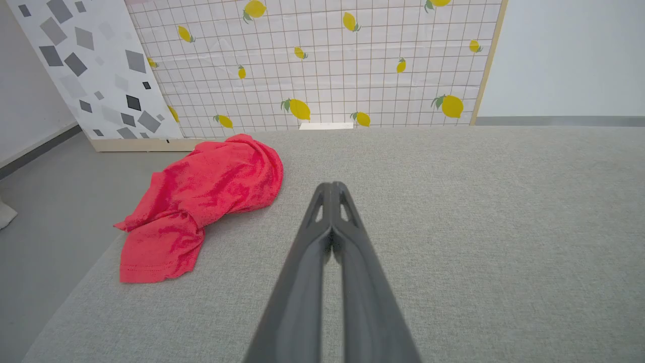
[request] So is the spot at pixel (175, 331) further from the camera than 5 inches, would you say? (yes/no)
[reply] yes
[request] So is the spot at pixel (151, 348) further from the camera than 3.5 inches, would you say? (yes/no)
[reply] yes
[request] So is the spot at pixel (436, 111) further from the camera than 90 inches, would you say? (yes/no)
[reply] no
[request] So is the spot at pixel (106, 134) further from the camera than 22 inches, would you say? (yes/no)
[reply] yes
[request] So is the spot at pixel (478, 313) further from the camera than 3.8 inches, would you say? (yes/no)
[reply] yes
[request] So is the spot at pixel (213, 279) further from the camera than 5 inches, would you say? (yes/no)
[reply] yes
